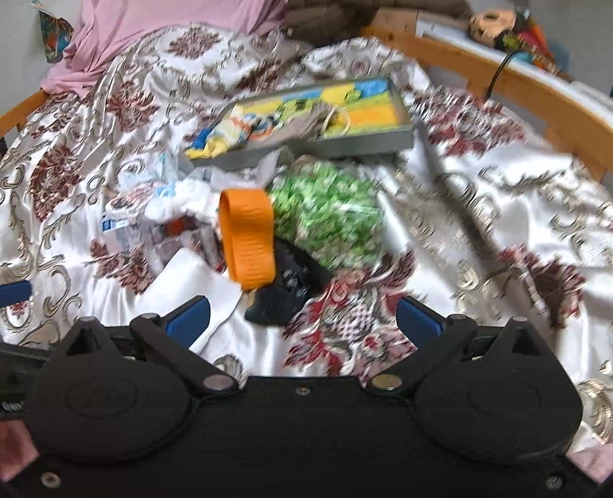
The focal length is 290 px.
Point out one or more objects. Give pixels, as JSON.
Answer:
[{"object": "grey tray", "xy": [345, 148]}, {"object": "green speckled bag", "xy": [330, 218]}, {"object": "black pouch", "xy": [291, 291]}]

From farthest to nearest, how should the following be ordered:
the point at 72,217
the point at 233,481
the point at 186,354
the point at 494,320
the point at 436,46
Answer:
the point at 436,46, the point at 72,217, the point at 494,320, the point at 186,354, the point at 233,481

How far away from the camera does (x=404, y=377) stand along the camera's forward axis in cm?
6.0

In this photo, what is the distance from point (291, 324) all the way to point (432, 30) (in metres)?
0.858

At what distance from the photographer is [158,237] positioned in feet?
1.124

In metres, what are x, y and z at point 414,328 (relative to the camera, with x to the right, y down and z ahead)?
(0.042, 0.033, 0.108)

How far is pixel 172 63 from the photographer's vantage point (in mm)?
668

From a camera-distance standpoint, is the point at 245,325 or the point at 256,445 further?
the point at 245,325

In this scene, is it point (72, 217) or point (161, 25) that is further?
point (161, 25)

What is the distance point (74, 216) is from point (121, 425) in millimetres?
531

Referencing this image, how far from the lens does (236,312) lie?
10.83 inches

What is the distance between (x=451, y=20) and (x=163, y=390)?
1018 mm

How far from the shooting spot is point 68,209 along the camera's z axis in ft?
1.287

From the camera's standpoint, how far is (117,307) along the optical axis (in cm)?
28.0

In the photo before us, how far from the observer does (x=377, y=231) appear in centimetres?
29.5

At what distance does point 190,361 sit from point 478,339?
0.086 metres

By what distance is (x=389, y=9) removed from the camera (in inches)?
23.63

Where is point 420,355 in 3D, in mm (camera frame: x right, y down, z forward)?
(29, 29, 68)
